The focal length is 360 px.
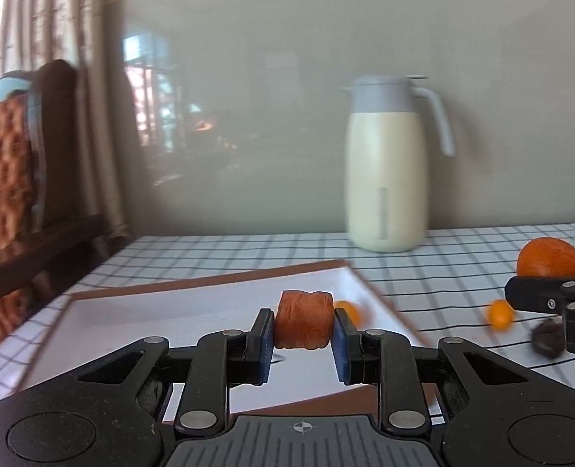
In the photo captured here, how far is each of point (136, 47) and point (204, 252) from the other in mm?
470

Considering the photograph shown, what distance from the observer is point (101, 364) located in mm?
79

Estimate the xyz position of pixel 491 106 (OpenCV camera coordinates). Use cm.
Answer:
(39.3, -24.6, 57.9)

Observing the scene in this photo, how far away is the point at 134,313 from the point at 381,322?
10.79 inches

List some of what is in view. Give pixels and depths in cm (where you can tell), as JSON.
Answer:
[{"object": "cream thermos jug", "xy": [389, 169], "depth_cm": 51.0}, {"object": "dark fruit", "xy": [547, 333], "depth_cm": 26.0}, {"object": "carrot chunk", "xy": [303, 320], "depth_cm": 13.6}, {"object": "small orange", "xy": [351, 313]}]

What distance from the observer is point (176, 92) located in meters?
0.67

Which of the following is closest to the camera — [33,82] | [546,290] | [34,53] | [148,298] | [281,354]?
[546,290]

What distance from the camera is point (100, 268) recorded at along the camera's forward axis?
0.56 metres

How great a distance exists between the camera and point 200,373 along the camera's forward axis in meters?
0.08

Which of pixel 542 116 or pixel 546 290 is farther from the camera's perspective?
pixel 542 116

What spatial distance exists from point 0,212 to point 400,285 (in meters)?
0.74

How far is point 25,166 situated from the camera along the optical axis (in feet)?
1.80

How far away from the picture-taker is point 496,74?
55.8 cm

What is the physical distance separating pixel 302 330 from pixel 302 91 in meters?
0.58

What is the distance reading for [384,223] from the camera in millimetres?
530

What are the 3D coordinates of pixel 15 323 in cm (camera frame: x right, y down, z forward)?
(-55.4, 18.3, 55.3)

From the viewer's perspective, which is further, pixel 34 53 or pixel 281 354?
pixel 34 53

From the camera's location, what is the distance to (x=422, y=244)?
570 mm
